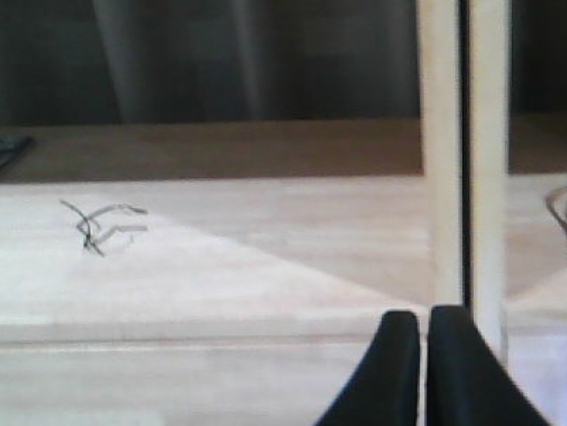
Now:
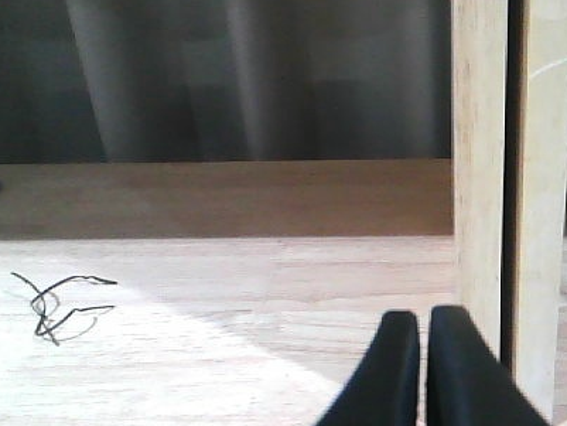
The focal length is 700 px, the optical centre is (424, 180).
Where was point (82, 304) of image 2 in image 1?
[120, 227]
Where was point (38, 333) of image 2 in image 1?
[86, 247]
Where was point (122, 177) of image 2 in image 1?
[140, 135]
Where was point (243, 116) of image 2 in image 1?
[244, 86]
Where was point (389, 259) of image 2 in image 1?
[375, 193]
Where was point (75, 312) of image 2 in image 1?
[115, 232]
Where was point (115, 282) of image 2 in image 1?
[145, 211]
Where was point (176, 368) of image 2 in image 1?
[203, 269]
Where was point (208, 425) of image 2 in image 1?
[233, 305]
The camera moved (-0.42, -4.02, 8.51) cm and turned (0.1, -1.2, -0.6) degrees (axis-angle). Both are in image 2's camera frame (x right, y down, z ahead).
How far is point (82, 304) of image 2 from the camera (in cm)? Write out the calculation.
Same point in image 1: (120, 227)
Lens distortion: small
Corrected for the turn = (120, 227) rotated by (-0.1, 1.2, 0.6) degrees = (137, 225)
Shift in y = 225 - 304 = -79 px
Pixels from centre = 225 - 180 = 45 px
Depth = (focal length × move down - pixels from centre × move ahead) / shift = (700 × (-4.02) - 45 × 8.51) / (-79) = (-2814 - 382.95) / (-79) = -3196.95 / (-79) = 40.5 cm
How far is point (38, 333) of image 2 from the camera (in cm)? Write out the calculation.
Same point in image 1: (86, 247)
Lens distortion: small
Corrected for the turn = (86, 247) rotated by (-0.1, 1.2, 0.6) degrees = (103, 244)
Shift in y = 244 - 333 = -89 px
Pixels from centre = 244 - 180 = 64 px
Depth = (focal length × move down - pixels from centre × move ahead) / shift = (700 × (-4.02) - 64 × 8.51) / (-89) = (-2814 - 544.64) / (-89) = -3358.64 / (-89) = 37.7 cm
